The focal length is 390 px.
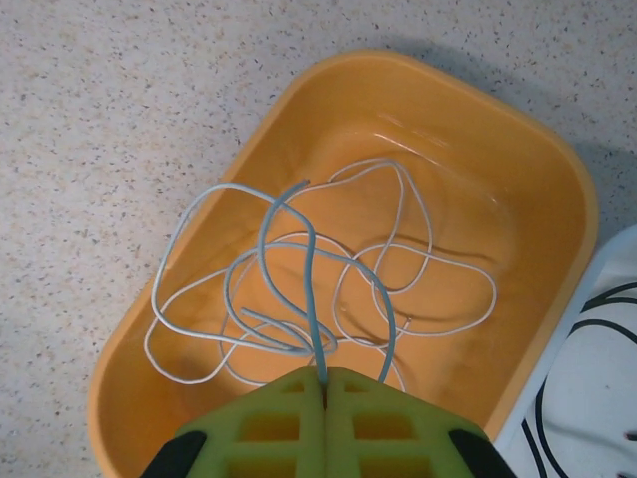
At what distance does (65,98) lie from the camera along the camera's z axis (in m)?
0.286

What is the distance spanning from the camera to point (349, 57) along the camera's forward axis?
0.200 meters

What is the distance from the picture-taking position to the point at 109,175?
270 mm

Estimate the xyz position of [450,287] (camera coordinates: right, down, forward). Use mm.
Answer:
(79, 29, 233)

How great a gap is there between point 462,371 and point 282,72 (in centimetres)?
22.6

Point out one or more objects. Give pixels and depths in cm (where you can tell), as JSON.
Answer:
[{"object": "orange bin", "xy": [559, 169], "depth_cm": 18.7}, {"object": "pale whitish cable", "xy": [342, 246]}]

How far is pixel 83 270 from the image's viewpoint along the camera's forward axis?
0.256m

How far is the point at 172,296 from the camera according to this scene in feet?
0.652

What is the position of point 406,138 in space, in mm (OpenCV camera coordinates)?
(55, -63, 246)

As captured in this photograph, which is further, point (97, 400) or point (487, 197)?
point (487, 197)

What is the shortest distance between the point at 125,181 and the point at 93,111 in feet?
0.204

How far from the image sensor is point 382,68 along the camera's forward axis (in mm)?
203

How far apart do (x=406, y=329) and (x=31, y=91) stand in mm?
316

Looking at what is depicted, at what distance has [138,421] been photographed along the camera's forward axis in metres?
0.193

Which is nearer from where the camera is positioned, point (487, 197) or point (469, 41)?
point (487, 197)

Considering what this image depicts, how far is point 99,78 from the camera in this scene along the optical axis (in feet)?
0.942

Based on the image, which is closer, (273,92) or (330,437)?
(330,437)

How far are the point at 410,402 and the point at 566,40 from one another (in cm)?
29.9
